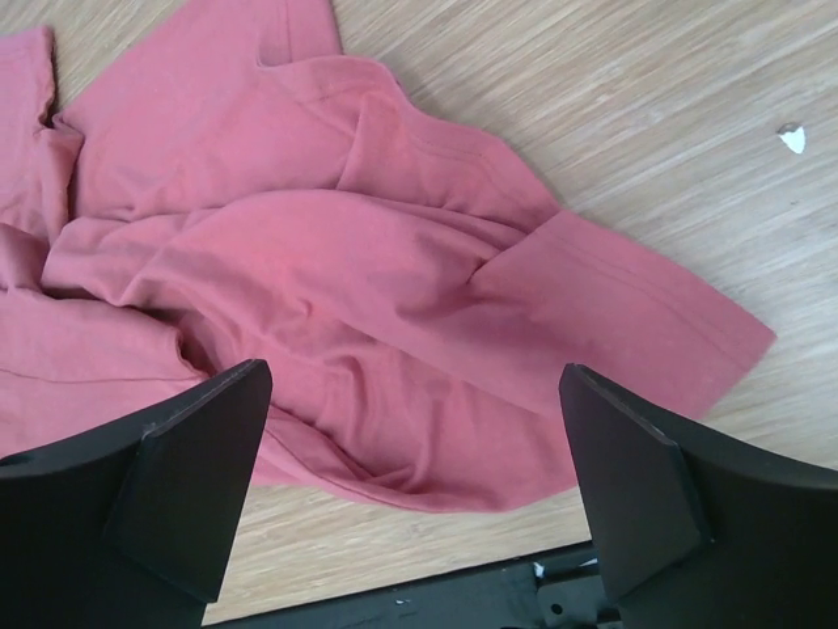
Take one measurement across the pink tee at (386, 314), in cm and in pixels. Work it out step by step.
True span ~ 23.4 cm
Opposite edges: (386, 70), (386, 502)
Span in the image = 502 - 70 = 432 px
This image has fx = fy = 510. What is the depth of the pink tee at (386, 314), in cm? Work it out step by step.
Distance from the camera = focal length * true span / span in the image = 510 * 23.4 / 432 = 27.6 cm
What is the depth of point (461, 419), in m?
0.296
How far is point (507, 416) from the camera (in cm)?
28.5
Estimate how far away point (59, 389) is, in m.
0.414
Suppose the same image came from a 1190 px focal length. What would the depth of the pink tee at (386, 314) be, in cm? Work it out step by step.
Distance from the camera = focal length * true span / span in the image = 1190 * 23.4 / 432 = 64.5 cm
